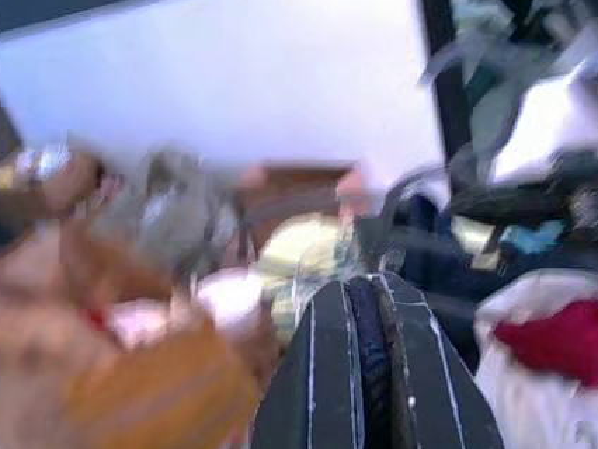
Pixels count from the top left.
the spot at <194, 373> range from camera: 45.4 centimeters
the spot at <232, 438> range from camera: 47.9 centimeters
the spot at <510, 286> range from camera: 49.7 centimeters
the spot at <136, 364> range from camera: 41.0 centimeters
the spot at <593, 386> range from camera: 34.9 centimeters
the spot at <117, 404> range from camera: 39.1 centimeters
